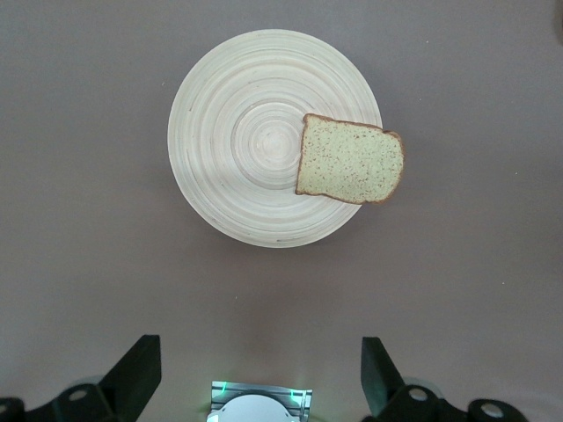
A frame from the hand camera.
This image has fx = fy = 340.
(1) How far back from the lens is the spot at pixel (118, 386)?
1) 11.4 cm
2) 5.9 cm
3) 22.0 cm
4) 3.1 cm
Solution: 1
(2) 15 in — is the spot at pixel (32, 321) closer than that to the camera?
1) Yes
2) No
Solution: 2
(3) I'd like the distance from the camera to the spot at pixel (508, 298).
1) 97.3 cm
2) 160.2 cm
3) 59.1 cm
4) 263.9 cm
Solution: 3
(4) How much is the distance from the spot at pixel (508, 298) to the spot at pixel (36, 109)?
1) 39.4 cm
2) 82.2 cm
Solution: 2
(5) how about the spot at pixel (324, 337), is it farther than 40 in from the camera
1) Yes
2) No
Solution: 2
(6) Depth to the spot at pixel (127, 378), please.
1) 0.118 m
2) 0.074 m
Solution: 1
